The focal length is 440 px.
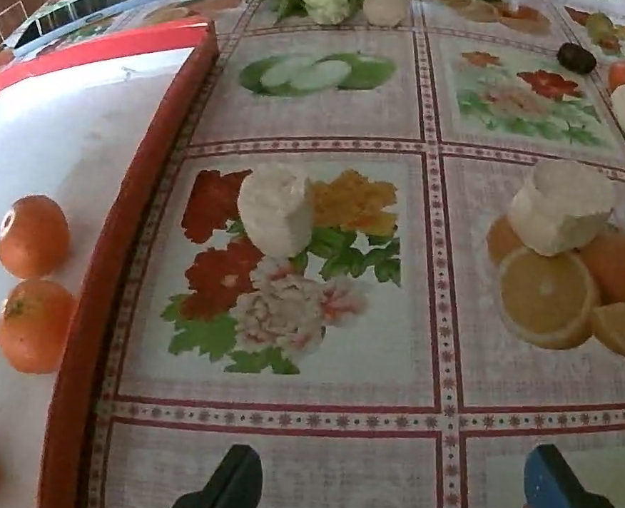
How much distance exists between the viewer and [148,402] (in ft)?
0.45

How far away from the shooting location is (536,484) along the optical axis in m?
0.09

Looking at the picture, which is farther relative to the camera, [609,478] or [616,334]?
[616,334]

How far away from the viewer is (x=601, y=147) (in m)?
0.19

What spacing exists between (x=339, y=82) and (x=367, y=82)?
1.5 cm

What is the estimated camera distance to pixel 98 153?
0.695 ft

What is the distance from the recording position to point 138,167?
0.16 metres

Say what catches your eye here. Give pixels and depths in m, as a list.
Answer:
- red-rimmed white tray [135, 186]: 0.162 m
- small white chunk [386, 4]: 0.247 m
- floral tablecloth [441, 357]: 0.137 m

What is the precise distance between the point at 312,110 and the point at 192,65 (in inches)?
2.59

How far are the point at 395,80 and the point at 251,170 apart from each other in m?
0.10

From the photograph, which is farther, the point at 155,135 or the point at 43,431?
the point at 155,135

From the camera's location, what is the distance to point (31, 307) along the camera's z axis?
13.0 cm

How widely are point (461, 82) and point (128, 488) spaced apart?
0.798 feet

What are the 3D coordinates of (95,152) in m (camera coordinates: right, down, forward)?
(-0.118, -0.058, 0.213)

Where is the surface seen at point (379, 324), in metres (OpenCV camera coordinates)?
(0.023, 0.024, 0.146)

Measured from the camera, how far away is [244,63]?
244 mm

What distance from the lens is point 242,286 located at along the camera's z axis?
159 mm
